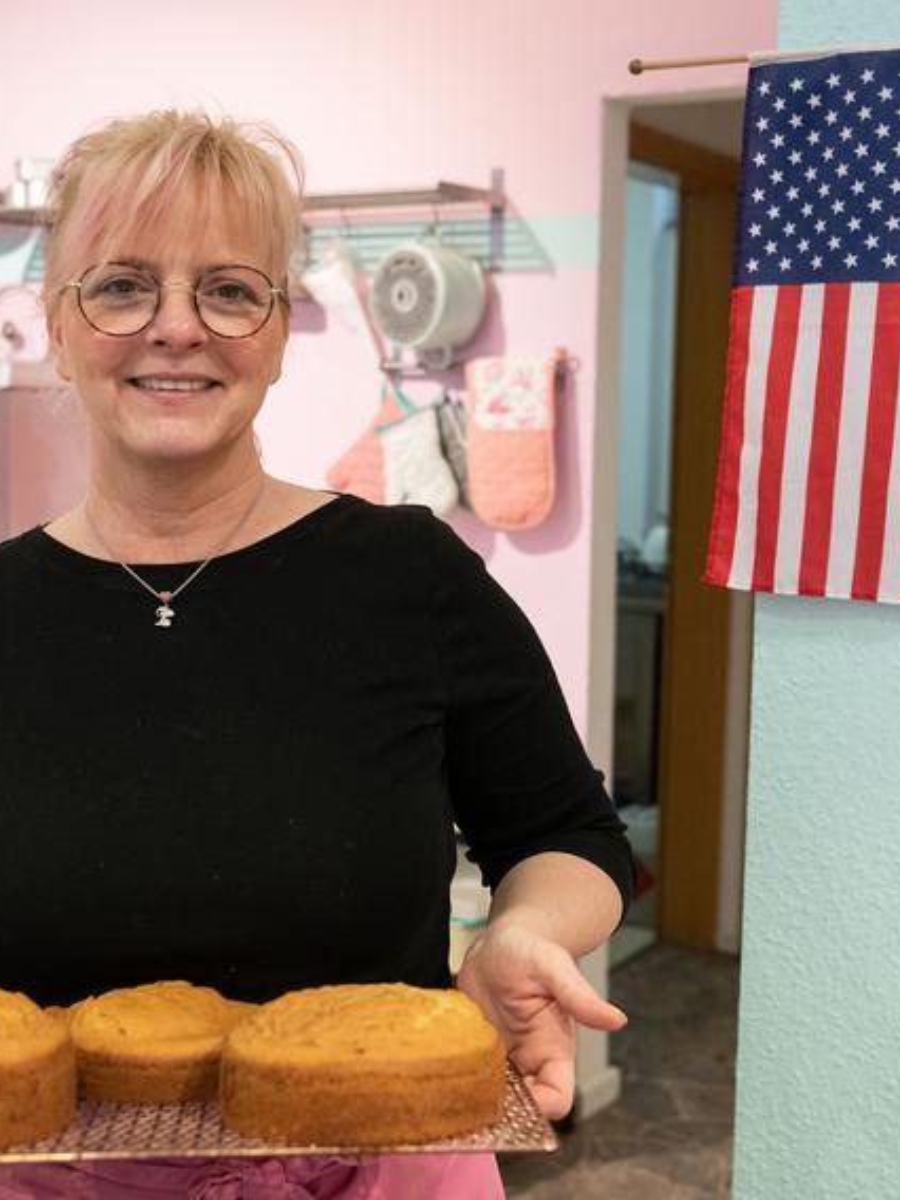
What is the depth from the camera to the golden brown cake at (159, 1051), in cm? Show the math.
Edges: (68, 1023), (253, 1009)
Physical span across the line of sight ≈ 13.0 cm
Span in the image = √((253 − 68)² + (1023 − 1009)²) = 186 px
Focal length ≈ 1630 px
Depth = focal length × physical span / span in the image = 1630 × 13.0 / 186 = 113.9 cm
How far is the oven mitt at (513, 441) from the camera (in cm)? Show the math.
Edges: (513, 356), (505, 533)
Physical span across the line of sight ≈ 36.9 cm
Span in the image = √((513 − 505)² + (533 − 356)²) = 177 px
Depth = focal length × physical span / span in the image = 1630 × 36.9 / 177 = 339.8 cm
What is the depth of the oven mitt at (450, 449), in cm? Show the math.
Edges: (446, 392), (467, 506)
Physical span across the line of sight ≈ 24.9 cm
Span in the image = √((467 − 446)² + (506 − 392)²) = 116 px
Depth = focal length × physical span / span in the image = 1630 × 24.9 / 116 = 349.9 cm
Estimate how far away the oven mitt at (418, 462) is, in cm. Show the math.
Edges: (433, 407), (433, 514)
Physical span across the line of sight ≈ 22.9 cm
Span in the image = 514 − 407 = 107 px
Depth = focal length × physical span / span in the image = 1630 × 22.9 / 107 = 348.9 cm
